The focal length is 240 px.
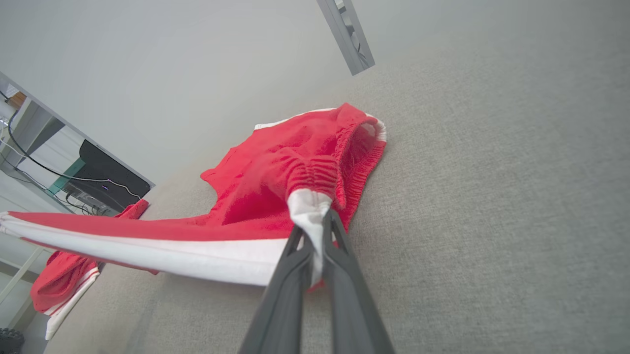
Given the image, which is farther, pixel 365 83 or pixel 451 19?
pixel 451 19

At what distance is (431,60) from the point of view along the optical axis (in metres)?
0.28

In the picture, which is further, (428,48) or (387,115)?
(428,48)

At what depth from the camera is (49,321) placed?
1.407 ft

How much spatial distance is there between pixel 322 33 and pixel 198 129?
0.53 metres

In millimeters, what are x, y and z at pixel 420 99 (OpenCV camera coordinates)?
(108, -98, 243)

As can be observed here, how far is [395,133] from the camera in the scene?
22.9 cm

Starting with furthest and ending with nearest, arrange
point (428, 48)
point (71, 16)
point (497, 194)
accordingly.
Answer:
1. point (71, 16)
2. point (428, 48)
3. point (497, 194)

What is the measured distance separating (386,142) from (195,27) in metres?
0.67

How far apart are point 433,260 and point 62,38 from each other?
1.06 metres

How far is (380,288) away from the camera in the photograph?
156 mm

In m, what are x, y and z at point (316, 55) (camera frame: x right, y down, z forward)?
(0.008, -0.380, 0.649)

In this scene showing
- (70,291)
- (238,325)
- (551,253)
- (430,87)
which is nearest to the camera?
(551,253)

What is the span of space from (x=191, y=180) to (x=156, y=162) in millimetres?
688

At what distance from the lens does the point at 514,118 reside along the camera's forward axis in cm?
17.4

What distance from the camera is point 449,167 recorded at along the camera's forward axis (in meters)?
0.18

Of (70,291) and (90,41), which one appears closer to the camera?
(70,291)

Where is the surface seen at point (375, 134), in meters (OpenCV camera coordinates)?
(0.055, -0.055, 0.215)

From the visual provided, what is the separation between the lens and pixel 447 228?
154mm

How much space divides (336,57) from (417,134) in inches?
21.31

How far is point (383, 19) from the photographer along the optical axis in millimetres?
581

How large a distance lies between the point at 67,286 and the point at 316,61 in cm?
73.9

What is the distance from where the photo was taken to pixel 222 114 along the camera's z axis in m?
0.81
